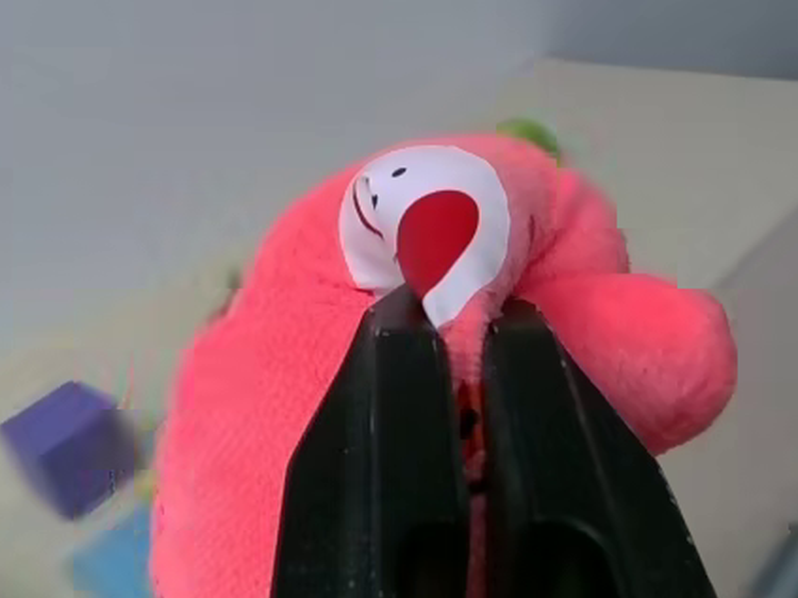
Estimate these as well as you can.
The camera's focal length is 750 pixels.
Input: Depth of the toy at (70,442) from the viewer? Answer in a sentence.
Output: In this image, the depth of the toy at (70,442) is roughly 36.5 cm.
Input: Let's figure out how wide the toy at (70,442) is. Answer in a sentence.
Output: To grasp the toy at (70,442), the gripper must open about 5.4 cm.
